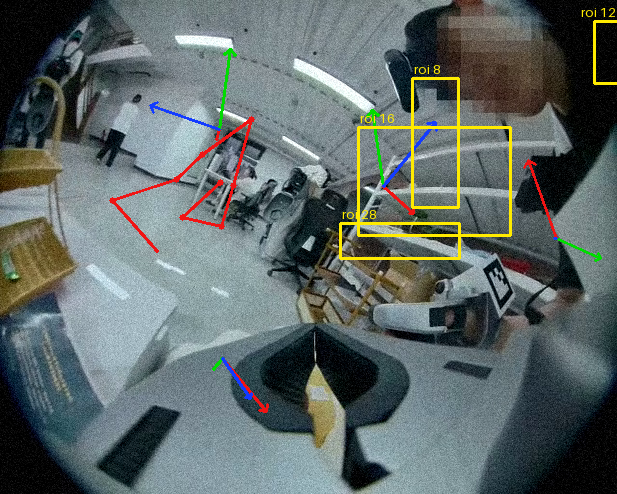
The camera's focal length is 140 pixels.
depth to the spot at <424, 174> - 125cm
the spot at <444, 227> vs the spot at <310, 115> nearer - the spot at <444, 227>
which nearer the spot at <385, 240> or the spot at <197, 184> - the spot at <385, 240>
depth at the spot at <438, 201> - 91cm
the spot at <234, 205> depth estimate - 282cm
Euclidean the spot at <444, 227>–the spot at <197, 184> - 658cm
